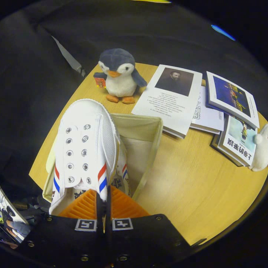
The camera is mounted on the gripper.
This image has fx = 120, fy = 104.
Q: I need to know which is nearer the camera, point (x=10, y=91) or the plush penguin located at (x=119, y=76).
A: The plush penguin located at (x=119, y=76) is in front.
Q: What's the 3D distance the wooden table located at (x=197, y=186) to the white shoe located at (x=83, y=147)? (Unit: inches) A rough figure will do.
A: Estimated: 14 in.
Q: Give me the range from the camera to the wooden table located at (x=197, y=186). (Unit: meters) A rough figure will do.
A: About 0.32 m.
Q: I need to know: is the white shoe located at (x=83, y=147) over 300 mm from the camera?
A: no
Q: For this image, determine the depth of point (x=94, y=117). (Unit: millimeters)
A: Roughly 132 mm.
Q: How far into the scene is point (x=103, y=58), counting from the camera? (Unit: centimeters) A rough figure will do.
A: Somewhere near 26 cm.
